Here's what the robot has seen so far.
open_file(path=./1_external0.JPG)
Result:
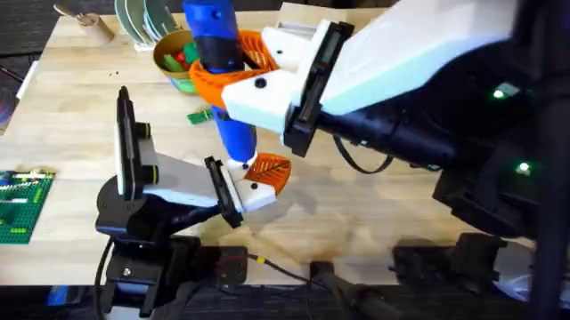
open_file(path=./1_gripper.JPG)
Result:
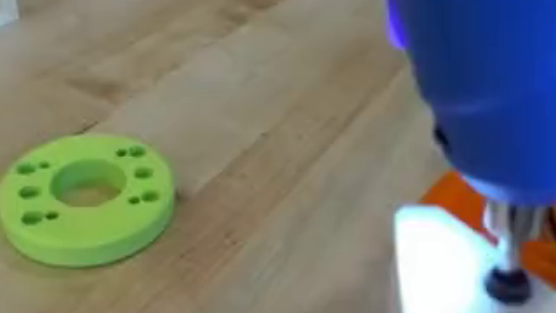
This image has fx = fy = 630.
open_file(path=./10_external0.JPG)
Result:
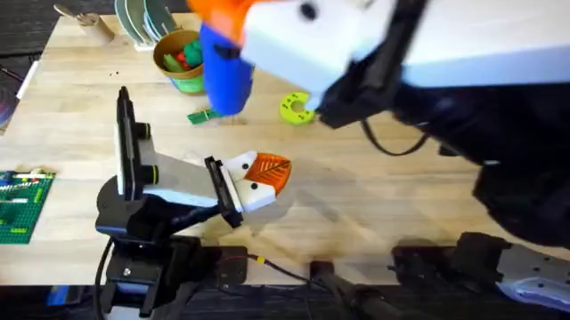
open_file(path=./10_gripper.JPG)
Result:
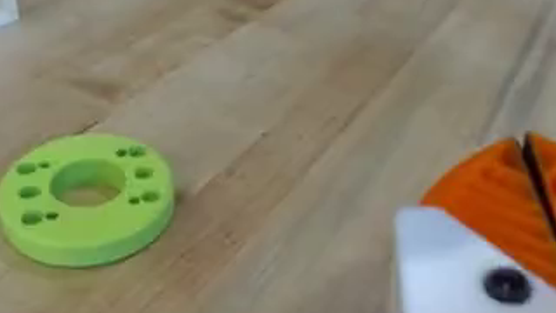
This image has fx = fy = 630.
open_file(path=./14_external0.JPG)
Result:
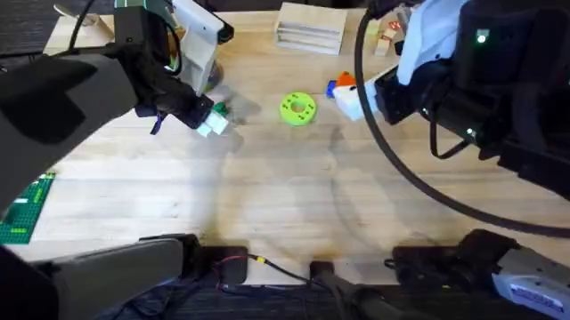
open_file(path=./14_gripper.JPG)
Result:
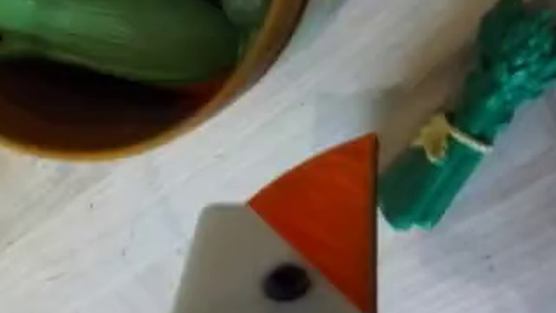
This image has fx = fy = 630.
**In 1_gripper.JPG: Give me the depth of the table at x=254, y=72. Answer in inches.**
~19.5in

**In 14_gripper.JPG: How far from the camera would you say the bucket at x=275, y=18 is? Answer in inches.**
~6.1in

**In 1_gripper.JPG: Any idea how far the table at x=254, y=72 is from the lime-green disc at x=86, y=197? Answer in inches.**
~6.8in

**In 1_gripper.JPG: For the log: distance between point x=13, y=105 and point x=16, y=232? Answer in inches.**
~5.3in

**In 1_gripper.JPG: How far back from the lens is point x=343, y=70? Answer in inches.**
~20.1in

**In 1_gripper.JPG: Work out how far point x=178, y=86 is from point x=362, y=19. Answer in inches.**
~7.8in

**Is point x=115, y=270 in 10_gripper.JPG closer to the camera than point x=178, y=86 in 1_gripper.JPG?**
yes

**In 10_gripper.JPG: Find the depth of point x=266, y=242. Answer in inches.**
~14.4in

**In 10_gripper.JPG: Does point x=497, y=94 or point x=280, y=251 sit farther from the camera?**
point x=497, y=94

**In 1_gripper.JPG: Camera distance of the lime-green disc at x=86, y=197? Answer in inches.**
~14.9in

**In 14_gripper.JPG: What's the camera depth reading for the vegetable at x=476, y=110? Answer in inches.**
~8.5in

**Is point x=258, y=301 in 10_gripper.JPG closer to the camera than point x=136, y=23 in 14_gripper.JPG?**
no

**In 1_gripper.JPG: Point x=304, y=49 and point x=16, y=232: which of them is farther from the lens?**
point x=304, y=49

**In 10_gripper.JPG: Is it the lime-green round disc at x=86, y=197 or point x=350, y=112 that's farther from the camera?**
point x=350, y=112

